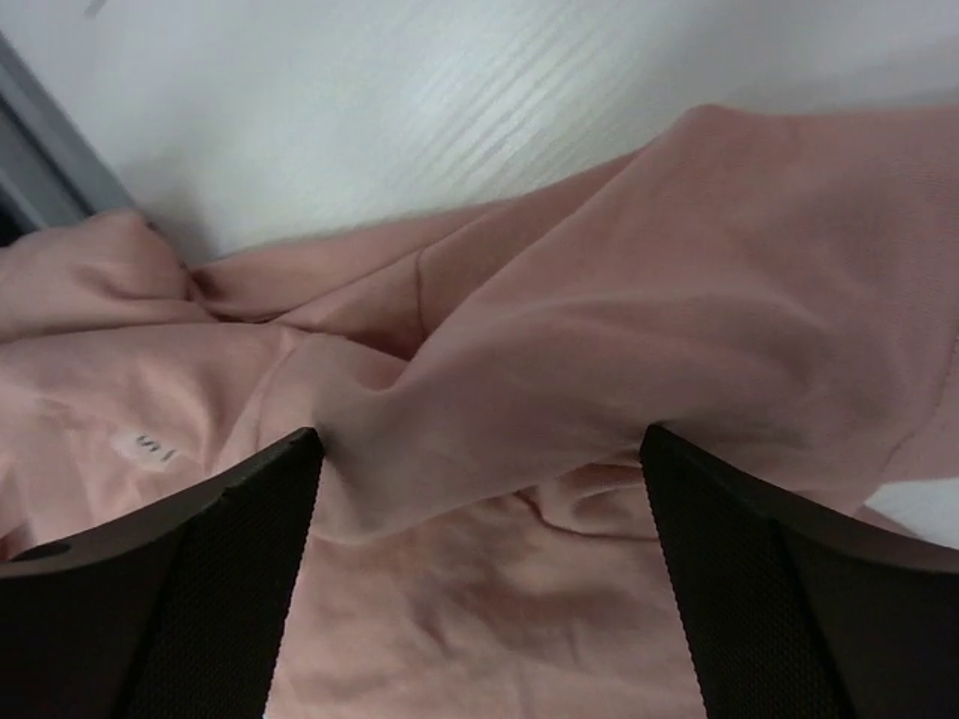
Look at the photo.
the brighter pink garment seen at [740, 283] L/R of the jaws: right
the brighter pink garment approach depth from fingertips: 0.9 in
